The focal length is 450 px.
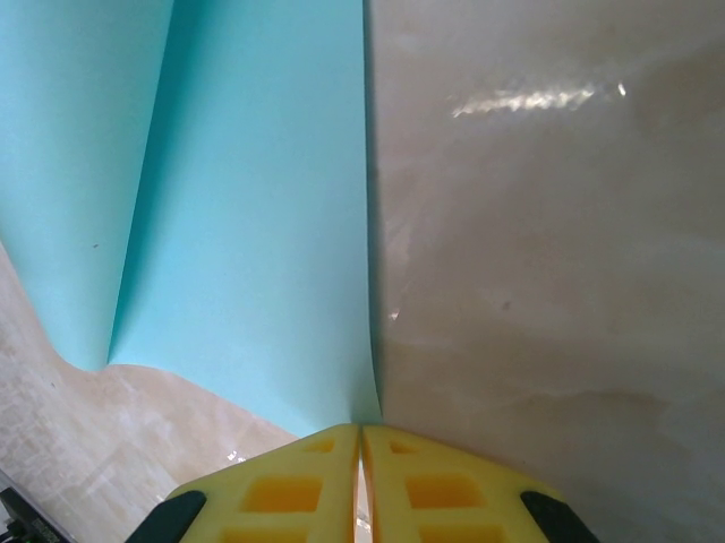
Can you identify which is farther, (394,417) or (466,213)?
(394,417)

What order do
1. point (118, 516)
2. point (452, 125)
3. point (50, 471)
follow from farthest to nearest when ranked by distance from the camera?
point (50, 471)
point (118, 516)
point (452, 125)

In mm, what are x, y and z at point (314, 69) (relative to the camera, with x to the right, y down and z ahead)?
(-7, -29, 62)

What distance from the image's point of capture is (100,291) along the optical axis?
0.106 meters

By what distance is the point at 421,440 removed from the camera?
80 mm

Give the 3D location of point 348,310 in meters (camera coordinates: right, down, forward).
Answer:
(-0.003, 0.006, 0.077)

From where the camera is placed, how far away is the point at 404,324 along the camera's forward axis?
0.240 feet

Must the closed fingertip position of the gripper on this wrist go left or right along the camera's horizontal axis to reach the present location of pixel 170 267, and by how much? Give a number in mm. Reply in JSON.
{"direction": "left", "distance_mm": 45}

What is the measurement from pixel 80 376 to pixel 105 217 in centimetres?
12.2

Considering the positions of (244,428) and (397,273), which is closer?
(397,273)

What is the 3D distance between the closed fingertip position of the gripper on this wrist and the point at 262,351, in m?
0.029

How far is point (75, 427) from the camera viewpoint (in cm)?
21.3

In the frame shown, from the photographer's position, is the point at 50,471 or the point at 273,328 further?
the point at 50,471

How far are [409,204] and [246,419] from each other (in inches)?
3.11

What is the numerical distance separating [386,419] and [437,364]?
0.019 m

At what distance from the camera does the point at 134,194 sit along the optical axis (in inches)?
3.45

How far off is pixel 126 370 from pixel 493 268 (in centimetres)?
13.6

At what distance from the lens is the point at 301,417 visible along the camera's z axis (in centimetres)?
9.6

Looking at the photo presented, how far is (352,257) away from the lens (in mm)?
72

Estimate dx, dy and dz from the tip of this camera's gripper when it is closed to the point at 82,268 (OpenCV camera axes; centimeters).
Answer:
(-6.3, -3.7, 0.4)

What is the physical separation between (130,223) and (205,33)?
0.144 feet

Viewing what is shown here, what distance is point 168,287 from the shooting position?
0.346 ft

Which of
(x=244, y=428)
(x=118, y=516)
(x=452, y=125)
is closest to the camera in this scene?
(x=452, y=125)

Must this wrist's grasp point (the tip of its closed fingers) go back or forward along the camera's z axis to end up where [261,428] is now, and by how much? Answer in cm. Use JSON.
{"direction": "forward", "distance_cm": 2.0}

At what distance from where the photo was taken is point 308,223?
0.074m

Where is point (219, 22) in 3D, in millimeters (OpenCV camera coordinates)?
(-22, -39, 68)

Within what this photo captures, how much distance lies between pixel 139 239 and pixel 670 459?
10.8 centimetres
